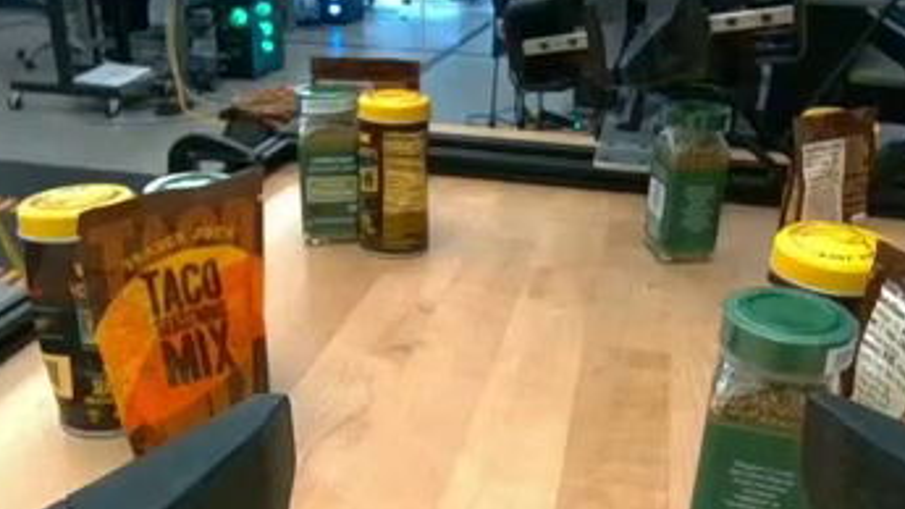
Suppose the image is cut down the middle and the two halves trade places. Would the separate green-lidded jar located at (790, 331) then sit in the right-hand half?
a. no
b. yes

a

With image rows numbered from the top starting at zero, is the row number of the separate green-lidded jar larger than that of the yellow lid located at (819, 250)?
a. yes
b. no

a

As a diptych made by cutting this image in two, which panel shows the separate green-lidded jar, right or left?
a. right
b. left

a

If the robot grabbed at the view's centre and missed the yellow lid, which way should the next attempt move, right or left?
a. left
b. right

b

